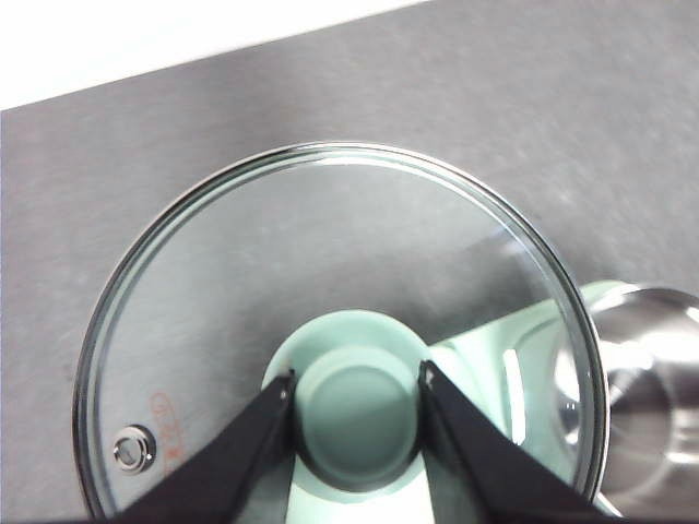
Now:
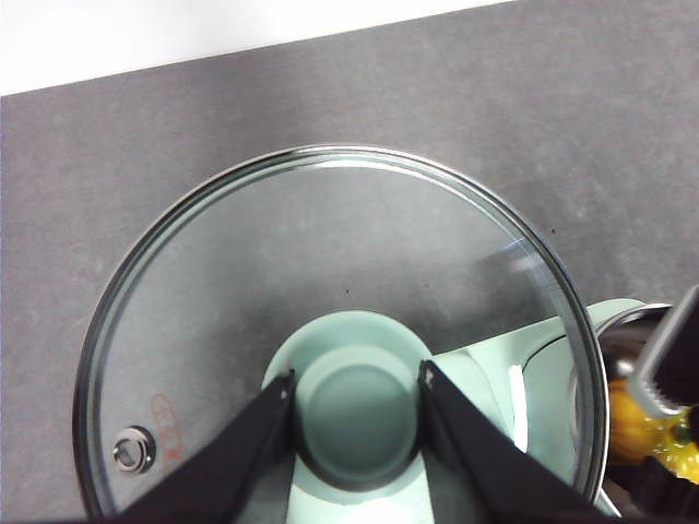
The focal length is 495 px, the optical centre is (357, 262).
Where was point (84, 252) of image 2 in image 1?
[62, 268]
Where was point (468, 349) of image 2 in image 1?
[452, 341]
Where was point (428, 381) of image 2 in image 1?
on the gripper
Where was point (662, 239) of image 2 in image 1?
[649, 218]
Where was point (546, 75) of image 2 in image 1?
[523, 59]
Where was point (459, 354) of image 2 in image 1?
[443, 346]
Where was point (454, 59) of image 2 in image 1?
[428, 49]
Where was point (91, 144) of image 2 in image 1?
[64, 159]
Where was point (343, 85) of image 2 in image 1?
[316, 83]
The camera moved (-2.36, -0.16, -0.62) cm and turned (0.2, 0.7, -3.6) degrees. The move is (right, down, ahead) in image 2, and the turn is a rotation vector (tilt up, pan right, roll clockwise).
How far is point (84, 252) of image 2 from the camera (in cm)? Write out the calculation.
Same point in image 1: (62, 268)
Lens distortion: small
Without the rotation = (62, 268) rotated by (-0.2, -0.7, 3.6) degrees = (54, 251)
Parallax in x = 54 - 84 = -30 px
Pixels from centre = 54 - 357 = -303 px
Depth = (focal length × move right - pixels from centre × move ahead) / parallax = (495 × (-2.36) - (-303) × (-0.62)) / (-30) = (-1168.2 - 187.86) / (-30) = -1356.06 / (-30) = 45.2 cm
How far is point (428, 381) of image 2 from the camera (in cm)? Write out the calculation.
Same point in image 1: it moves with the camera, so can't triangulate
Estimated depth ≈ 10.8 cm
